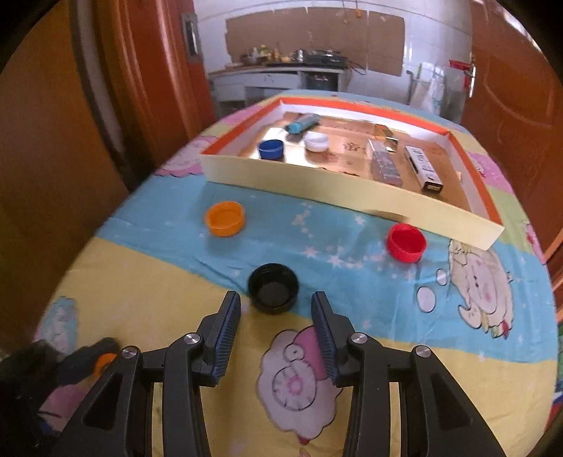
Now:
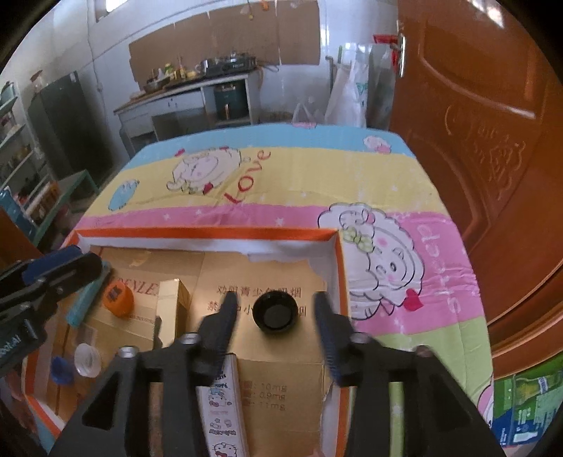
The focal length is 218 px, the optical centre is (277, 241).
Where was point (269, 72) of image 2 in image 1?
[356, 74]
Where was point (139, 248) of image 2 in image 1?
[340, 119]
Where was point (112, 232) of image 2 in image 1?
[325, 103]
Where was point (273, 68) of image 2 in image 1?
[360, 71]
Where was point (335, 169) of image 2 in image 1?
hidden
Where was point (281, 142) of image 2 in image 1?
[402, 110]
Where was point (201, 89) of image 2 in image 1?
[298, 72]
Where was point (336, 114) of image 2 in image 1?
hidden
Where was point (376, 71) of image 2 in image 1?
[448, 92]
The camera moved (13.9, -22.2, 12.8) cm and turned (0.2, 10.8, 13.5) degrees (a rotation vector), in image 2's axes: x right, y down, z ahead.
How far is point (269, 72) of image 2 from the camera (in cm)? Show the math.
Match in image 1: (356, 74)
Lens distortion: too large to triangulate
Estimated depth ≈ 140.5 cm
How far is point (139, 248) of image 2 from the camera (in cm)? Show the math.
Match in image 1: (340, 119)
Lens distortion: too large to triangulate
Estimated depth ≈ 19.3 cm
